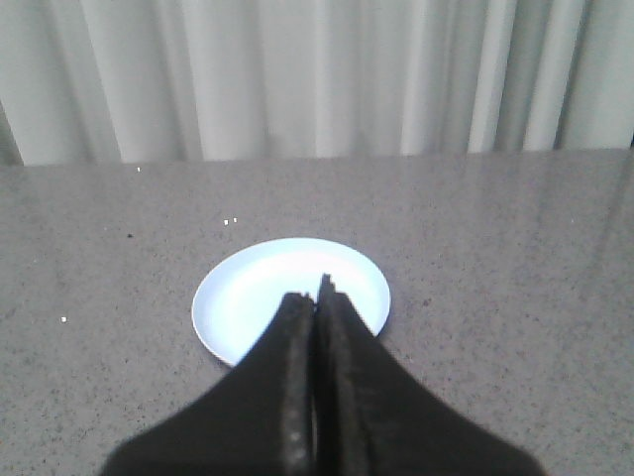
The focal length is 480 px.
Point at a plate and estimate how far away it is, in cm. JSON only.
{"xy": [239, 297], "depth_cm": 48.1}
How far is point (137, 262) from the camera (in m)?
0.54
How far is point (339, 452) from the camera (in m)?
0.08
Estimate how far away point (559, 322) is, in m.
0.43
